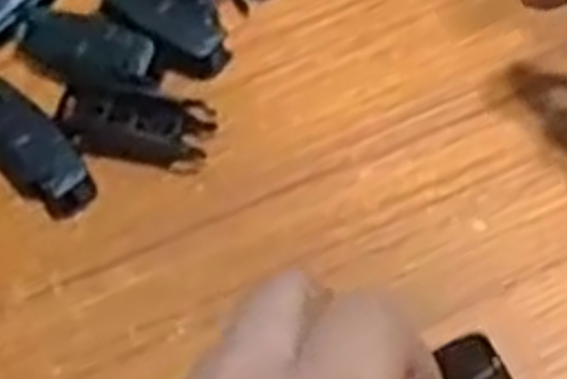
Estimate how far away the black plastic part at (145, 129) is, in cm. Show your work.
Edges: (55, 110), (215, 132)
Actual size: about 5.1 cm
Apparent size = sqrt((215 - 55)^2 + (132 - 110)^2) = 162 px
Focal length: about 1300 px
Depth = focal length * actual size / apparent size = 1300 * 5.1 / 162 = 40.9 cm
